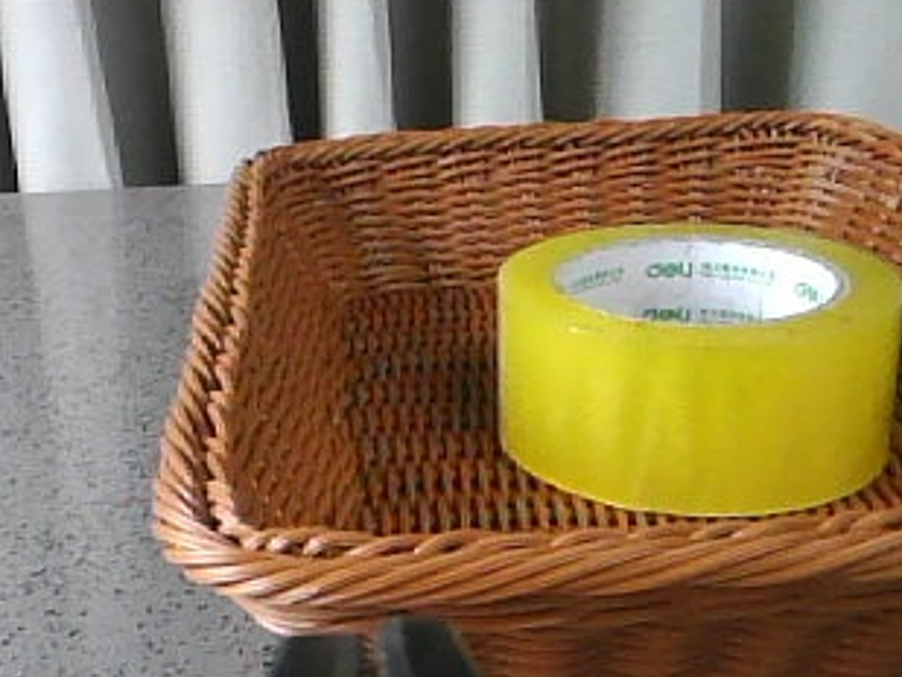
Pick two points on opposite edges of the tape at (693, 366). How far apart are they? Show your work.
Actual span ≈ 10.4 cm
Edge pixels: (500, 370), (894, 370)
Span in the image = 894 - 500 = 394 px
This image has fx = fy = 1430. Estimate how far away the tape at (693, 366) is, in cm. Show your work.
Depth = focal length * actual span / span in the image = 1430 * 10.4 / 394 = 37.7 cm
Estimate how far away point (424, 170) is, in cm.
54.9
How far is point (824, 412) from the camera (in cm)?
36.5
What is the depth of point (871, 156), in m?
0.52
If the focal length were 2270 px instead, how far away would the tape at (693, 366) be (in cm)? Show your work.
Depth = focal length * actual span / span in the image = 2270 * 10.4 / 394 = 59.9 cm
